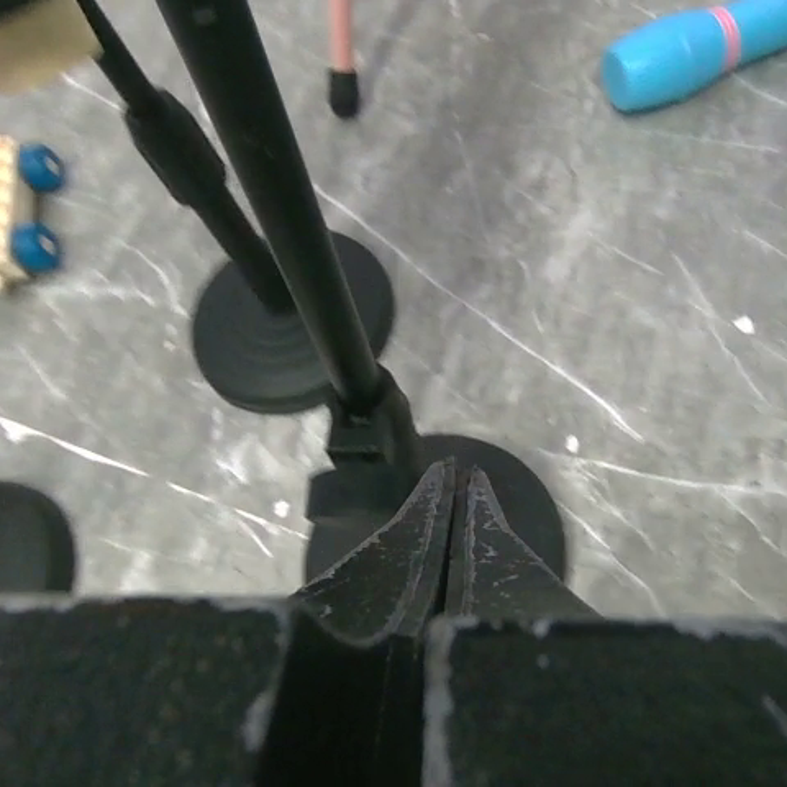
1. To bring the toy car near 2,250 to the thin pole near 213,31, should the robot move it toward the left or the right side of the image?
right
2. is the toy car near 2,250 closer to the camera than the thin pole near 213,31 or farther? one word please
farther
